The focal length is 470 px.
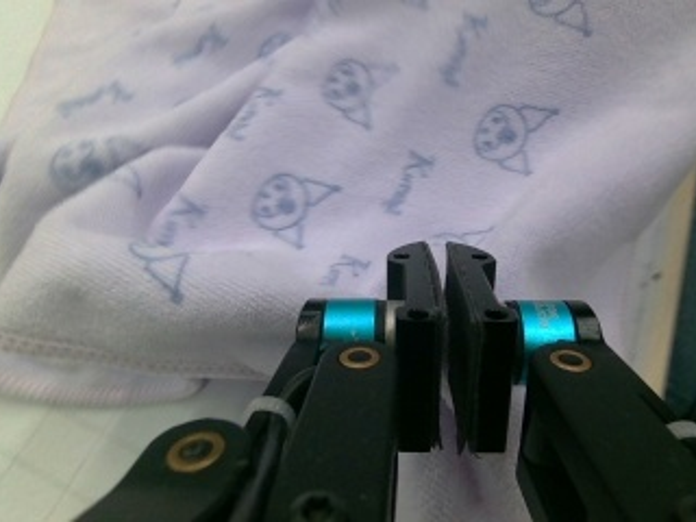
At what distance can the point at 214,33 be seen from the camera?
0.195m

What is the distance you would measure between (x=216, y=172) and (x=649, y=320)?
6.49 inches

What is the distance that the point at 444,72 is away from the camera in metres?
0.163

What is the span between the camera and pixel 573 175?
5.07 inches

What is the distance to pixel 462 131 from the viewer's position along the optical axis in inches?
6.18

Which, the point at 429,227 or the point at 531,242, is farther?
the point at 429,227

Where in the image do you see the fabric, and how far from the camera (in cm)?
[366, 142], 15.8 cm

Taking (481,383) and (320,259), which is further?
(320,259)

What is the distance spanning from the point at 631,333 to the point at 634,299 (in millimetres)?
15

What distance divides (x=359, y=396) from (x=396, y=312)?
0.068 ft

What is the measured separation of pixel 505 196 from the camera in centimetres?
14.0

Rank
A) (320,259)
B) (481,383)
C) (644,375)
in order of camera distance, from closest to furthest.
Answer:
(481,383) → (320,259) → (644,375)

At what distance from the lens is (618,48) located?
15.3cm

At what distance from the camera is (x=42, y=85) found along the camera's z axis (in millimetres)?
271

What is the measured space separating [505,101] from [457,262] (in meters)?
0.088

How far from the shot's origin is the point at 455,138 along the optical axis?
15.6 centimetres

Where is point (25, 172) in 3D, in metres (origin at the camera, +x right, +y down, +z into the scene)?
(-0.106, -0.029, 0.165)

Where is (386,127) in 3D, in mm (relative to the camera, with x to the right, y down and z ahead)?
(13, -45, 160)
